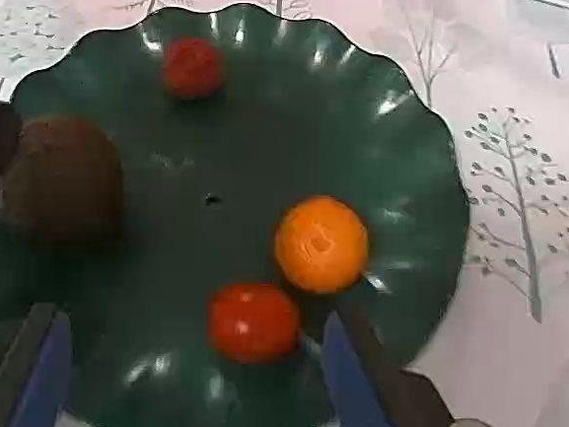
Does the orange at [322, 241] come in narrower than 8.9 centimeters?
Answer:
Yes
Would the robot find the small red tomato at [251, 320] narrow enough for its fingers, which open to 7.9 centimeters?
Answer:
Yes
To land on the orange at [322, 241], should the small red tomato at [251, 320] move up or down on screen?
Answer:
Up
